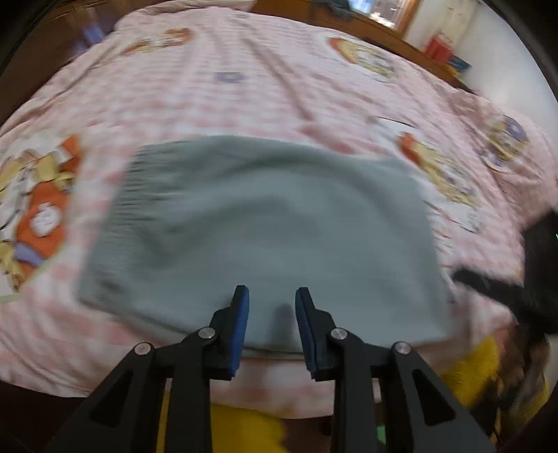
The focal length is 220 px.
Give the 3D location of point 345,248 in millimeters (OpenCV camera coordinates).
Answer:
(58, 8, 158)

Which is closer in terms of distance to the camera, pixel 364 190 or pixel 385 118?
pixel 364 190

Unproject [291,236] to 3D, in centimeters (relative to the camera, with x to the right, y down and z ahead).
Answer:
(1.5, -0.1, 15.5)

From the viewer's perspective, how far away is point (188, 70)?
0.29m

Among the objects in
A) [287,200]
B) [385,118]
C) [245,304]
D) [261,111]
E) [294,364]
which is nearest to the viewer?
[245,304]

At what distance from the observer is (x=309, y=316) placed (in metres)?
0.09

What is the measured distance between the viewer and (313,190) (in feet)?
0.56

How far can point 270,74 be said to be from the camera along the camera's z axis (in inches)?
13.28

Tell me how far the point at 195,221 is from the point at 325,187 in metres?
0.11

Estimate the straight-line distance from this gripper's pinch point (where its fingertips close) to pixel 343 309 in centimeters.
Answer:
5.4

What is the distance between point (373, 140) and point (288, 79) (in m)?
0.20

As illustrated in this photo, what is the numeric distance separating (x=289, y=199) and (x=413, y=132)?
0.42 meters

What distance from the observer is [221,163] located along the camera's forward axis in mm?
169

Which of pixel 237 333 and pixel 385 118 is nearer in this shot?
pixel 237 333

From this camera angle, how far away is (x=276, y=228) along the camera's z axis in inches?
6.23

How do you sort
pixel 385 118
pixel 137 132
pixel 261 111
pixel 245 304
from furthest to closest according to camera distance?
pixel 385 118 > pixel 261 111 > pixel 137 132 > pixel 245 304

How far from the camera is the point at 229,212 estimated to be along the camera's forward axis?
0.513ft

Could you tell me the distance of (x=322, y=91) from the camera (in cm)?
34.0

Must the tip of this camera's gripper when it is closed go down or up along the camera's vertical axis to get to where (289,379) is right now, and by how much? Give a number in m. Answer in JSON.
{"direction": "down", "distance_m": 0.071}

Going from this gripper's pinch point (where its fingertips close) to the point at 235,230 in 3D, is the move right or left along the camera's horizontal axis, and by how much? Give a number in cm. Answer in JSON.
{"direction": "left", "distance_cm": 2.5}

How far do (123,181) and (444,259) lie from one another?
36.7 centimetres

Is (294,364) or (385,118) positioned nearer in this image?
(294,364)

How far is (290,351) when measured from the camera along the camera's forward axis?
0.411 feet

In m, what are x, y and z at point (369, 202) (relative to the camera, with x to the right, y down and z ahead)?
(0.090, -0.033, 0.179)

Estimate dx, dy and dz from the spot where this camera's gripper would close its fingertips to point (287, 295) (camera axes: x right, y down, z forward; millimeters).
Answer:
(12, 2, 6)

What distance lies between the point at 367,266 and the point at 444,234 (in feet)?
0.61

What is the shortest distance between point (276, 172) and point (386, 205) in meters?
0.11
